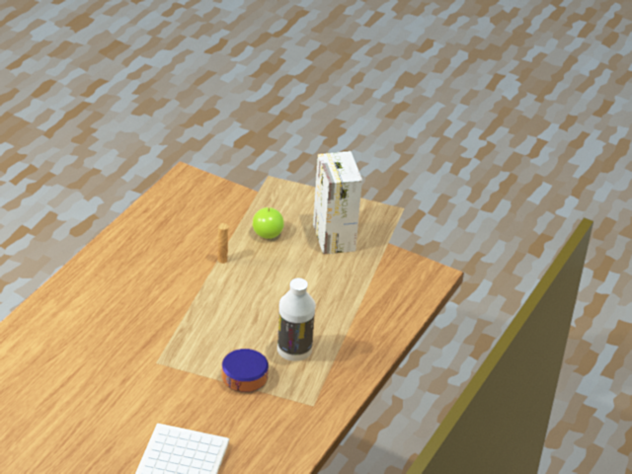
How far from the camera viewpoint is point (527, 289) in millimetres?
3919

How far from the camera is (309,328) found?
8.797 feet

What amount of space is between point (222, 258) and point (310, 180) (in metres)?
1.354

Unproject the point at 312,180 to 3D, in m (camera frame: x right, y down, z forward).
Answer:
(-0.010, -0.164, 4.243)

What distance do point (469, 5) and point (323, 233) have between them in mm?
2325

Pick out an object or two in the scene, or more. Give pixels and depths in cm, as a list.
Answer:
- can [245, 369]: 264.5 cm
- box [337, 202]: 288.3 cm

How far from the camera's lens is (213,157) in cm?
430.2

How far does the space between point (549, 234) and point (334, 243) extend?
1.313m

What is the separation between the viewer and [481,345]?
3.742 metres

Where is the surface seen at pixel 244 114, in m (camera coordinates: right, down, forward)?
(-0.218, -0.375, 4.483)

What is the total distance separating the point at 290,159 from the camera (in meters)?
4.315

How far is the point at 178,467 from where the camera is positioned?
2.485m

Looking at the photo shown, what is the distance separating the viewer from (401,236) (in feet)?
13.337

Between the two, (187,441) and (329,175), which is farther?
(329,175)

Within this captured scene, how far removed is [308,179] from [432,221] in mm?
388

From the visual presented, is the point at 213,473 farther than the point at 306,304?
No

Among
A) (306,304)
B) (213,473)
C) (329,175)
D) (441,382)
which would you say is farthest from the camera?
(441,382)

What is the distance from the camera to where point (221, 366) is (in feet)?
8.724
